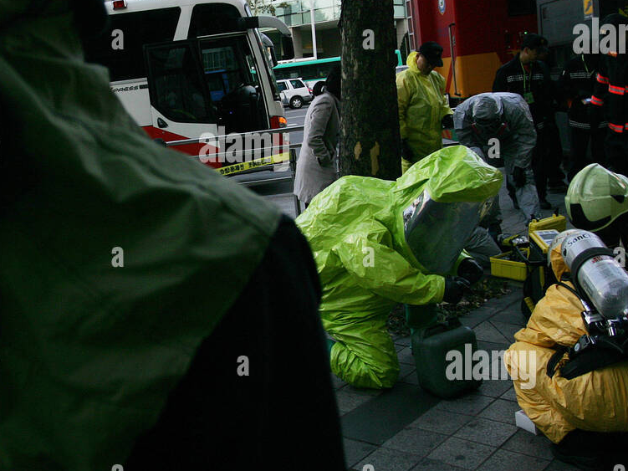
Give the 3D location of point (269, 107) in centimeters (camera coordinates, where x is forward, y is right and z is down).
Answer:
(1256, -76, -219)

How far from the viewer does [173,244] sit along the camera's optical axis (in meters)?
0.71

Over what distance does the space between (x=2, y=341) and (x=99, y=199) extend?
0.60ft

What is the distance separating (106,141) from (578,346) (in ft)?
10.0

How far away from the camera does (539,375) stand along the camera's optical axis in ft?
11.7

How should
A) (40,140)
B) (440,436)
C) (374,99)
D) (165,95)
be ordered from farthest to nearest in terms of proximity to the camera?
(165,95) > (374,99) > (440,436) > (40,140)

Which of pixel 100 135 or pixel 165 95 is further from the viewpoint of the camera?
pixel 165 95

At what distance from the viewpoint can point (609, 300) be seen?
328cm

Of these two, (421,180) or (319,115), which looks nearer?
(421,180)

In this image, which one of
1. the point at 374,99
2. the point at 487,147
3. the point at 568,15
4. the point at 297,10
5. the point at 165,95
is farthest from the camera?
the point at 297,10

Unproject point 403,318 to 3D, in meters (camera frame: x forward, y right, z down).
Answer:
(5.51, 0.64, 0.60)

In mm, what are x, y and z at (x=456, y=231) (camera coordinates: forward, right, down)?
(4047, 756, -27)

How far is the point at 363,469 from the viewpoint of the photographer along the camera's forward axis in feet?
11.7

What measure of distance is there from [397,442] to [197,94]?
953 cm

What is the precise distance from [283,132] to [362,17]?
7489 millimetres

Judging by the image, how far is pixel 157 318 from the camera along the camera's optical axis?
72cm

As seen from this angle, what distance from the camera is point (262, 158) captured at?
12277mm

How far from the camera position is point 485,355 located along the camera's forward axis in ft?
15.2

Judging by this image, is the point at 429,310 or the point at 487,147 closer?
the point at 429,310

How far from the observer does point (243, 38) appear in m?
12.4

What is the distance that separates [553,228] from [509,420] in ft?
6.45

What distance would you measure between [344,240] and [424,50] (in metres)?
3.91

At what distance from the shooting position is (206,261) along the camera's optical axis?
2.32 ft
